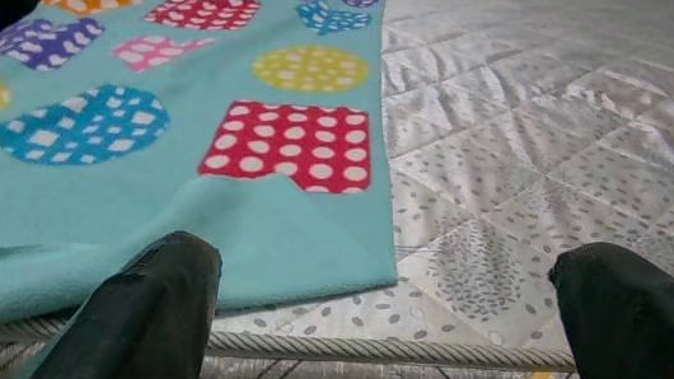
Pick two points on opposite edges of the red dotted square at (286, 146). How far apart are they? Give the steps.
Actual size ~ 13.8 cm
Opposite edges: (213, 142), (369, 152)
Size in pixels = sqrt((369 - 213)**2 + (152 - 142)**2) = 156 px
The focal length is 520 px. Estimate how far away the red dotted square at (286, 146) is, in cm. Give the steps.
Depth = focal length * actual size / size in pixels = 520 * 13.8 / 156 = 46.0 cm
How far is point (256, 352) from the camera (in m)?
0.290
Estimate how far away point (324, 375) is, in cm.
28.9
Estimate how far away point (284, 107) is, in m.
0.522
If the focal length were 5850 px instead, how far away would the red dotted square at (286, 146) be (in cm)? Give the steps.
Depth = focal length * actual size / size in pixels = 5850 * 13.8 / 156 = 517.5 cm
